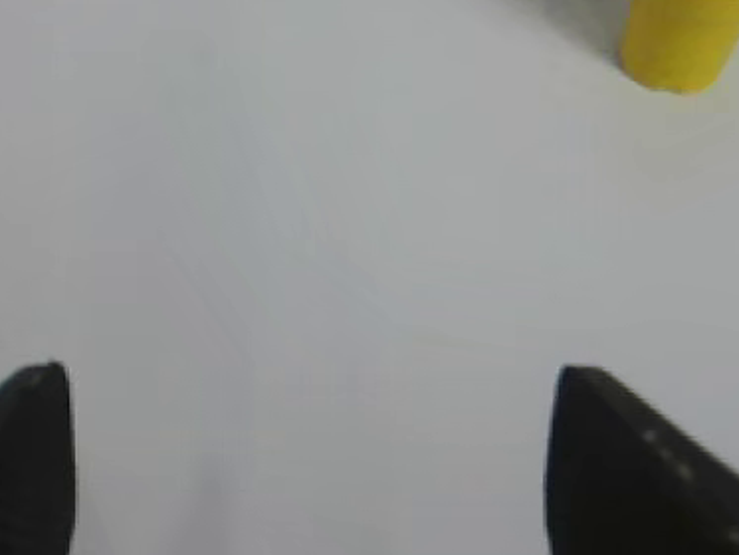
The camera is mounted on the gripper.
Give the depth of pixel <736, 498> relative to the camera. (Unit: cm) Looks like 9.1 cm.
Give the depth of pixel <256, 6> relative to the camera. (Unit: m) That's 0.486 m.
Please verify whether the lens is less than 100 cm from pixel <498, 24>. Yep
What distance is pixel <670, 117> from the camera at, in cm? Roughly 46.2 cm.
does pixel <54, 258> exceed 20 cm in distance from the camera Yep
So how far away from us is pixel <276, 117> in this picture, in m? Close to 0.445 m.
